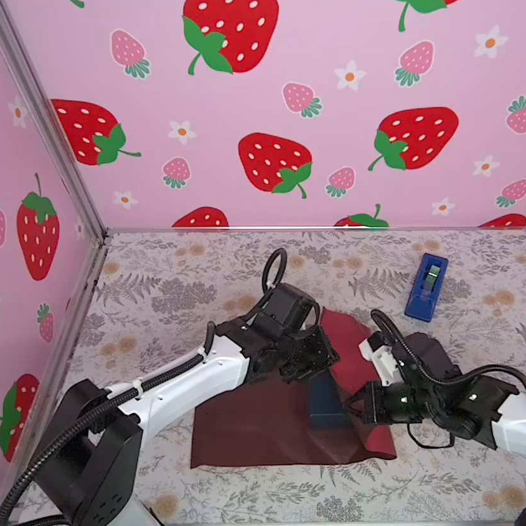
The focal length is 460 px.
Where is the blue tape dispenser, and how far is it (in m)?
(423, 297), 1.020 m
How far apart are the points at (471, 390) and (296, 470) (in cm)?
38.9
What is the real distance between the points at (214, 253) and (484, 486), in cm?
78.8
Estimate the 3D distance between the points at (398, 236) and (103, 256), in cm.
77.5
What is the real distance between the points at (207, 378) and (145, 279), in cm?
65.4
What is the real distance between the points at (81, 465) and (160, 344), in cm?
57.0
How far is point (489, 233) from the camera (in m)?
1.250
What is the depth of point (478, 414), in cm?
57.4
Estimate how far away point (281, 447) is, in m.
0.879
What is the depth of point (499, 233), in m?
1.247
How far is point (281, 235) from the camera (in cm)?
122.9
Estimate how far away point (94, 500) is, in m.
0.439
